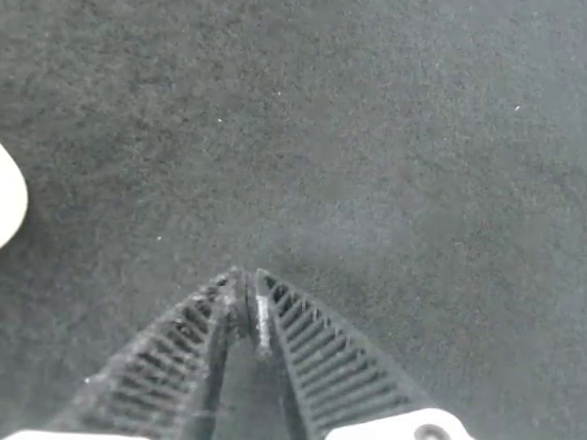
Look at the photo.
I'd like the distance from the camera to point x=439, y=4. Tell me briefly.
Estimated at 7.4 in.
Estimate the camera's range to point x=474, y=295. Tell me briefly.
Roughly 6.7 in from the viewpoint.
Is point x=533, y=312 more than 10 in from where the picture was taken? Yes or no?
No.
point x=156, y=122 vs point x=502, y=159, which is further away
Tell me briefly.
Point x=502, y=159, I'd say.
